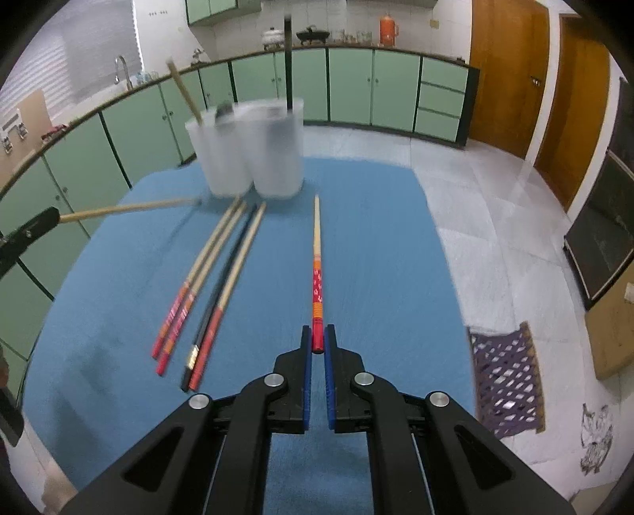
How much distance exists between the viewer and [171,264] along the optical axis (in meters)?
0.247

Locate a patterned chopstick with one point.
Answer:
(317, 273)

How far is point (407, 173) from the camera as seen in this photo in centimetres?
35.1

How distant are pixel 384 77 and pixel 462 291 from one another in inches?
65.10

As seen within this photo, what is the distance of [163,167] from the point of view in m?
1.359

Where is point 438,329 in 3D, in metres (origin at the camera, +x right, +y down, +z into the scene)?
(0.104, 0.051, 0.186)

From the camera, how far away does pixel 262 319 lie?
202mm

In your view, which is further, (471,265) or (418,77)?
(418,77)

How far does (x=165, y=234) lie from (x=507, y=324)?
3.370 ft

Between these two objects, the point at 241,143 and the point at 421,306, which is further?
the point at 241,143

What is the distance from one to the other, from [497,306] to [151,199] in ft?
3.575

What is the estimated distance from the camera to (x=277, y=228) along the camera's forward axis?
0.274 meters

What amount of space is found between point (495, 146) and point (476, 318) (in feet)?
7.410

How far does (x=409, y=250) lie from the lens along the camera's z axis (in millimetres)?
244

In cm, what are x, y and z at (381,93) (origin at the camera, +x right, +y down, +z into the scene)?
(50.4, -137.9, 149.1)

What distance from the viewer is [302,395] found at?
72mm

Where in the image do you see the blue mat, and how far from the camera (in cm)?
(377, 238), 25.7 cm

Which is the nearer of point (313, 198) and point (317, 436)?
point (317, 436)

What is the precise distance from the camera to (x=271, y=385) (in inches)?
2.88
